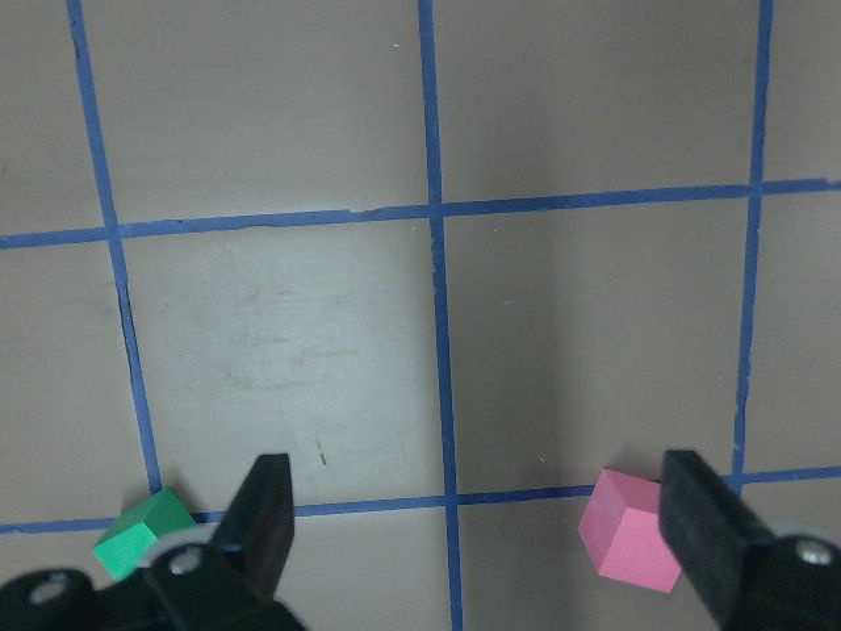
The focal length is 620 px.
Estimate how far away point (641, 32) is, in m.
0.431
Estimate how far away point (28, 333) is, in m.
0.469
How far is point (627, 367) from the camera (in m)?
0.488
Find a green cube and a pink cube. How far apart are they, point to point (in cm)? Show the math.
Green cube: at (142, 533), depth ≈ 45.6 cm
Pink cube: at (631, 527), depth ≈ 45.4 cm
Gap in the image plane ≈ 36.2 cm
Depth gap = 45.6 − 45.4 = 0.2 cm
Distance = √(gap in the image plane² + depth gap²) = √(36.2² + 0.2²) = 36.2 cm
